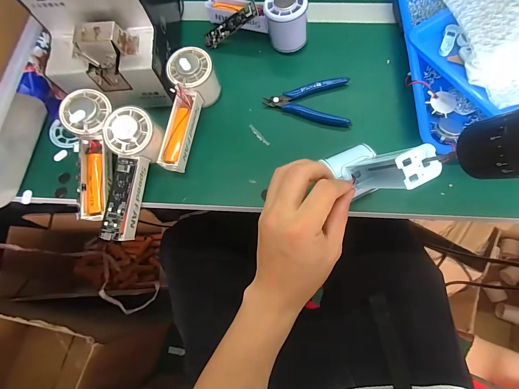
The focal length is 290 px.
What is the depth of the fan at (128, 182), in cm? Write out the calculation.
Endpoints: (133, 106), (129, 240)
Real span ≈ 15.8 cm
Span in pixels = √((133 - 129)² + (240 - 106)²) = 134 px
Distance = focal length × real span / span in pixels = 290 × 15.8 / 134 = 34.2 cm
